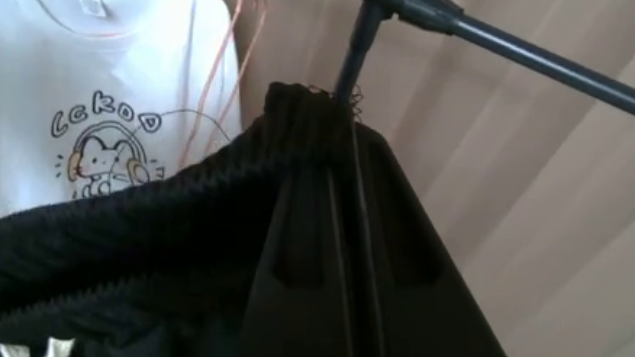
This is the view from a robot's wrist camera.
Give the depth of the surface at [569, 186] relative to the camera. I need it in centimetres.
87.9

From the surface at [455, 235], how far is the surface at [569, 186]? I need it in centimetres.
26.6

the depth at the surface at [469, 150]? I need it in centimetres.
91.4

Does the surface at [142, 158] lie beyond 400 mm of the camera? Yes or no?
Yes.

